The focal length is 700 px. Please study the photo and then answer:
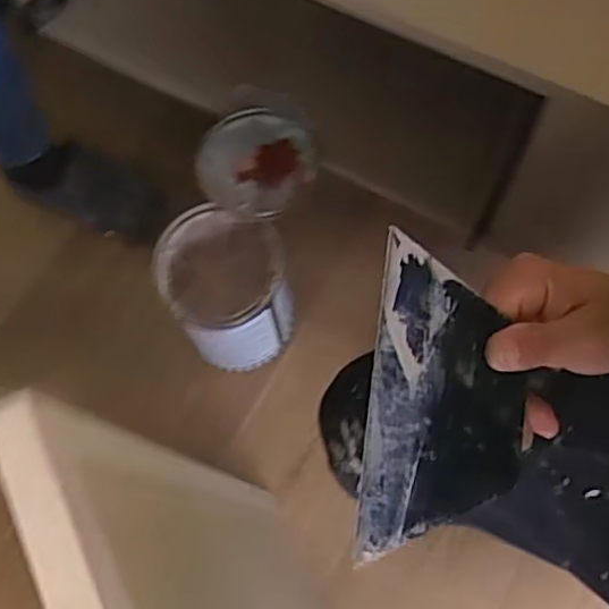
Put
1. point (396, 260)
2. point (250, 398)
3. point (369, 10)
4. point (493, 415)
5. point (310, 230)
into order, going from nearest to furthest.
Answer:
point (396, 260)
point (493, 415)
point (369, 10)
point (310, 230)
point (250, 398)

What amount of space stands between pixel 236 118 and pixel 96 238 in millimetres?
379

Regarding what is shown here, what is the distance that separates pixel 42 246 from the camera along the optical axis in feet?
3.771

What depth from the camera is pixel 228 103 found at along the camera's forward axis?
0.930m

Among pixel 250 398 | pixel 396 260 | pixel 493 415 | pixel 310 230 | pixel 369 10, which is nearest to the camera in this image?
pixel 396 260

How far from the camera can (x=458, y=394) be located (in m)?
0.341

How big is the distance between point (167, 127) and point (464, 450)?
80.7 cm

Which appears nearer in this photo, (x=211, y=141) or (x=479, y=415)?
(x=479, y=415)

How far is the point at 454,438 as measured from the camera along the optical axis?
34.1 cm

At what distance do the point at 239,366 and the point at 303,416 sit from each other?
116 mm

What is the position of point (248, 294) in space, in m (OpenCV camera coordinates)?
(-0.074, -0.014, 0.940)

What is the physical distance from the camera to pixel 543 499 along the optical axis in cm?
51.9

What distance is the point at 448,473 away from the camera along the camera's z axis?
0.338 m

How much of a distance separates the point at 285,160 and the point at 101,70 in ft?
1.036

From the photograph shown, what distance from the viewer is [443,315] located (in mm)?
337

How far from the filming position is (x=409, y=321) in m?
0.324

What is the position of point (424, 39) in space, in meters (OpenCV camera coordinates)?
(0.109, -0.240, 0.641)

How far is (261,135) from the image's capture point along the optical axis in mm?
922

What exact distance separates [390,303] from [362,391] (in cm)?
23.6

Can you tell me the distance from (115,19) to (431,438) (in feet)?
2.721

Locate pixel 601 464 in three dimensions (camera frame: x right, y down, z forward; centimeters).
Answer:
(22.6, 12.2, 53.6)

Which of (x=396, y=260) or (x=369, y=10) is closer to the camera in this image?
(x=396, y=260)

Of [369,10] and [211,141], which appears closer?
[369,10]
